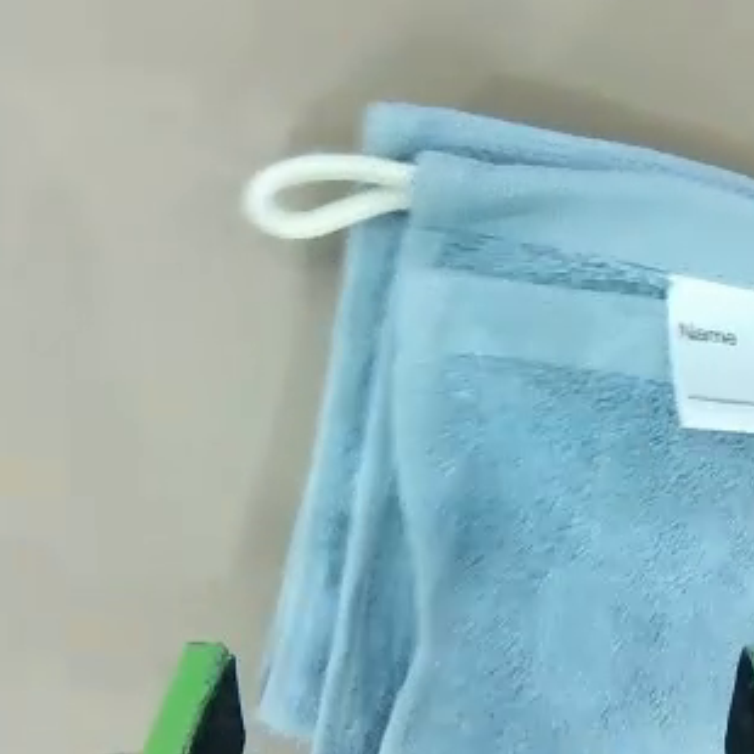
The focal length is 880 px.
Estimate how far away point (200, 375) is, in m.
0.197
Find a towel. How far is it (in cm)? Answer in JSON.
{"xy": [533, 572], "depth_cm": 19.8}
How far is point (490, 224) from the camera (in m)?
0.168
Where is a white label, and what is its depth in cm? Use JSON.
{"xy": [745, 378], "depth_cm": 17.3}
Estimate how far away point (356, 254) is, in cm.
17.6
